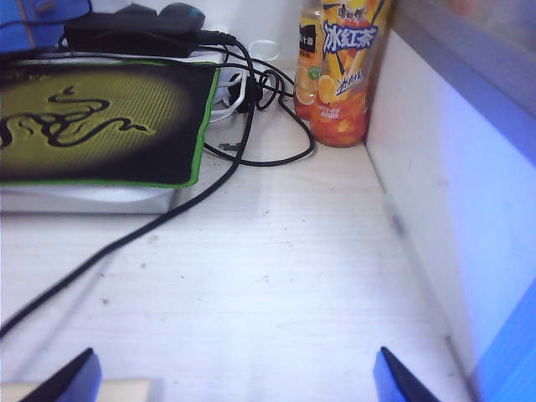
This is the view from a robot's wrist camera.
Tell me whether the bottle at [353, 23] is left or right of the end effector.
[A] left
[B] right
B

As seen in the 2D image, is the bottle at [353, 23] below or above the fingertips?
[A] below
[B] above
B

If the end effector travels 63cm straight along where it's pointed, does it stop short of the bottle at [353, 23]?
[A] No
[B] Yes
A

